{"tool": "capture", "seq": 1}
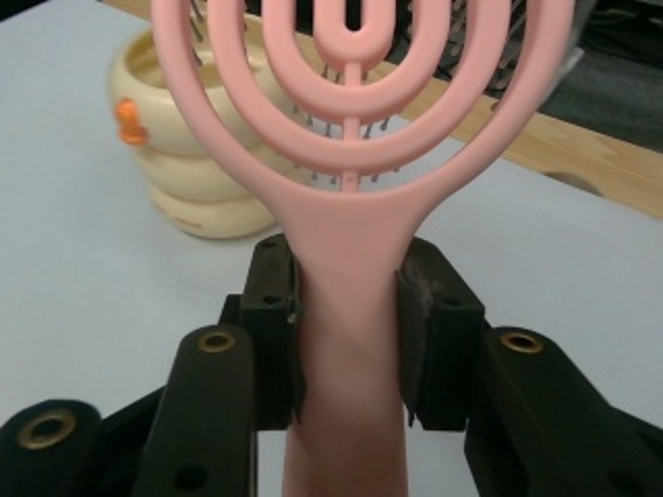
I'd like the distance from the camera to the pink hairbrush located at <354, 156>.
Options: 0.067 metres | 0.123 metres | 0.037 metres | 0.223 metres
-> 0.067 metres
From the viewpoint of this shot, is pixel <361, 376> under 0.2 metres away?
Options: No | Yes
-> Yes
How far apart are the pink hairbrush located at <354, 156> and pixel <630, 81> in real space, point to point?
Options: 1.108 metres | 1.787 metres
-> 1.787 metres
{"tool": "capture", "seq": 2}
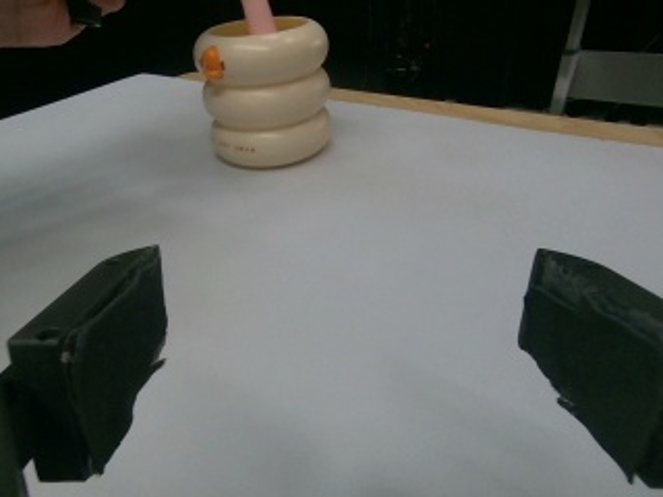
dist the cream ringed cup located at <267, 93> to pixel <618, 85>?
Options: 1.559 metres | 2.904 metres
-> 1.559 metres
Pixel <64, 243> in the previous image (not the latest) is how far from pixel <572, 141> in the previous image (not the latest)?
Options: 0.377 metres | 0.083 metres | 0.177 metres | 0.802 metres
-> 0.377 metres
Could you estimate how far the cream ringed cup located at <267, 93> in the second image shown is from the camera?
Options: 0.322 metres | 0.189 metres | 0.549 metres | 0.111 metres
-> 0.322 metres
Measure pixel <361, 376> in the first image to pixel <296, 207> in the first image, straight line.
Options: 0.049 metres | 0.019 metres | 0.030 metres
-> 0.030 metres
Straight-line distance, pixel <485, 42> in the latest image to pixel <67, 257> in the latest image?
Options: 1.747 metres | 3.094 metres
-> 1.747 metres
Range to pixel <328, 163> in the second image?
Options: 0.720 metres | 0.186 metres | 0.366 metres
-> 0.366 metres
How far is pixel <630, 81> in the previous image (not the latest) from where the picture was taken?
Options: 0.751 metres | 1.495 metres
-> 1.495 metres
